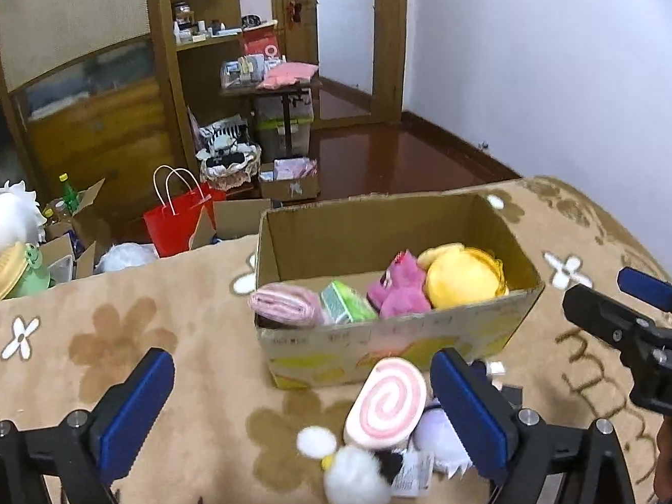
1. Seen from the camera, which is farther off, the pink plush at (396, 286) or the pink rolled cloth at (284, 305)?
pink plush
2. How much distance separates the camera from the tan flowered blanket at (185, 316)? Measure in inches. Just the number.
13.8
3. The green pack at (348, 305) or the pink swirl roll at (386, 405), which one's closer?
pink swirl roll
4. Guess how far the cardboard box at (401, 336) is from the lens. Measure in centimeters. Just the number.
22.7
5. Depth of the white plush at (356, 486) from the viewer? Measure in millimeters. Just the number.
182
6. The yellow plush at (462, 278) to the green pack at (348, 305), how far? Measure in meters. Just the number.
0.115
